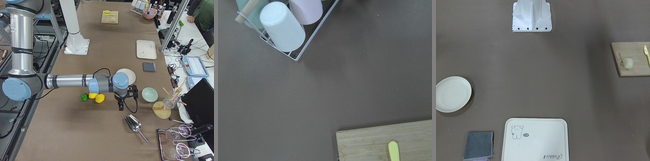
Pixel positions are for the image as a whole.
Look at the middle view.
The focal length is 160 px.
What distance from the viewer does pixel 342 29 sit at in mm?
437

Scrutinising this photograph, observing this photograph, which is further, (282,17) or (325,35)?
(325,35)

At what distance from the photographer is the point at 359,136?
0.38 m

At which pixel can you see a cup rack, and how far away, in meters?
(297, 60), 0.432 meters

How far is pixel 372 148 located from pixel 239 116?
35.8cm

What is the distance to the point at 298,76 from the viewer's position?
0.43 m

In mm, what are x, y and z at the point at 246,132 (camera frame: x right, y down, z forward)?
(-212, 137, 418)

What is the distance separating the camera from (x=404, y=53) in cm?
41.1

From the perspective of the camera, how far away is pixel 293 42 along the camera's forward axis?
0.33m

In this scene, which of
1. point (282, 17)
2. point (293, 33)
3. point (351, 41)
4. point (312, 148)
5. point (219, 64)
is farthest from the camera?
point (219, 64)

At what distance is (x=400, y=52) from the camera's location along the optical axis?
41.2cm

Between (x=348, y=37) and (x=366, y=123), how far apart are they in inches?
9.18

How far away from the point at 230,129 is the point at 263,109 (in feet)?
0.35

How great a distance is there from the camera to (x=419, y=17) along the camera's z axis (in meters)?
0.42

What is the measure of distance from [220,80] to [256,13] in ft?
0.80

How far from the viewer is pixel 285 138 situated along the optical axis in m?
0.41

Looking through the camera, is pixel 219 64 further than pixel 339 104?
Yes

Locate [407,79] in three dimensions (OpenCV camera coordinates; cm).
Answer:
(21.1, -0.6, 40.0)
